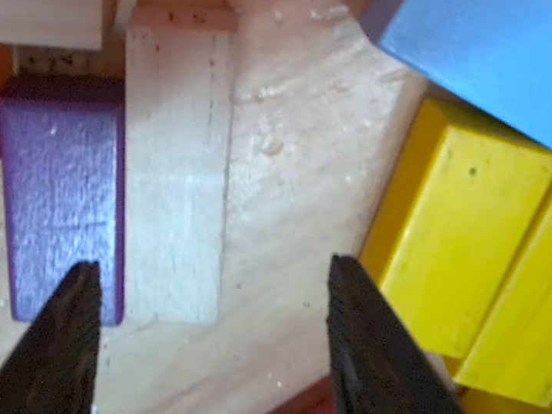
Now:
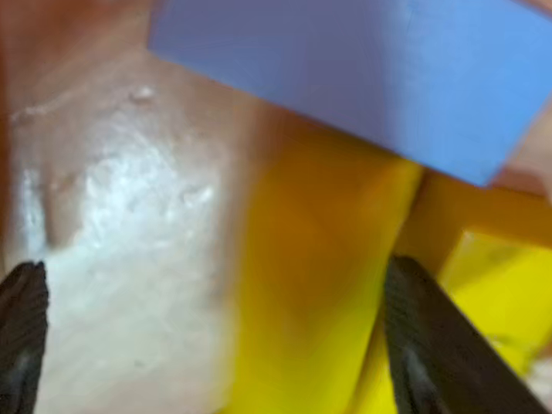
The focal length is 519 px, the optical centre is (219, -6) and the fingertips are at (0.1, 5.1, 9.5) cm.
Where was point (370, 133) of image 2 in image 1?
[513, 121]
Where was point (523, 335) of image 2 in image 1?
out of view
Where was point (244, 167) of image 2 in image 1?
[405, 147]
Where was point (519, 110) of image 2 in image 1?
out of view
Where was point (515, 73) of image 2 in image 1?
out of view
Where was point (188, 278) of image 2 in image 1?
[354, 232]
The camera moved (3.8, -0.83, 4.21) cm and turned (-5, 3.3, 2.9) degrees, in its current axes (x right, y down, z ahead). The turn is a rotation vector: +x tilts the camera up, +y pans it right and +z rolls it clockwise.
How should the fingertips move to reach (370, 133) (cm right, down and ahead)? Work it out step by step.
Same point in image 1: (513, 121)
Lens distortion: small
Without the rotation = (513, 121) rotated by (5, -3.3, -2.9) degrees = (475, 57)
Shift in x = 475 - 370 = 105 px
Pixels from centre = 475 - 219 = 256 px
Depth = (focal length × move right - pixels from centre × move ahead) / shift = (519 × 3.8 - 256 × 4.21) / 105 = (1972.2 - 1077.76) / 105 = 894.44 / 105 = 8.5 cm
Right of the camera ≈ 2.5 cm
Down from the camera ≈ 2.1 cm
Offset = (right, down, depth) - fingertips = (2.5, 2.1, 8.5) - (0.1, 5.1, 9.5) = (2.4, -3.0, -1.0) cm
Between the fingers? no
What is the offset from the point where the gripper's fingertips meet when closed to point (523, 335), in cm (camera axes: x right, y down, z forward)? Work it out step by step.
Same point in image 1: out of view, so can't triangulate
Depth ≈ 9.9 cm
Right of the camera ≈ 5.8 cm
Down from the camera ≈ 6.1 cm
Offset = (right, down, depth) - fingertips = (5.8, 6.1, 9.9) - (0.1, 5.1, 9.5) = (5.7, 1.0, 0.4) cm
Between the fingers? no
